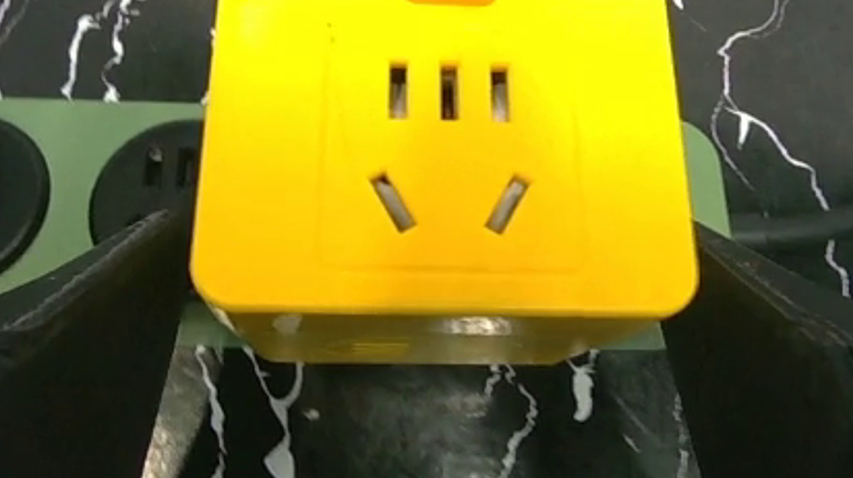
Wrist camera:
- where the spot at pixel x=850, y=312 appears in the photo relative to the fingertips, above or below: below
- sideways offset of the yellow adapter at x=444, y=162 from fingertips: right: 0.4 centimetres
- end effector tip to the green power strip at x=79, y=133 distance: 7.2 centimetres
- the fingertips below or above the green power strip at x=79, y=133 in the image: below
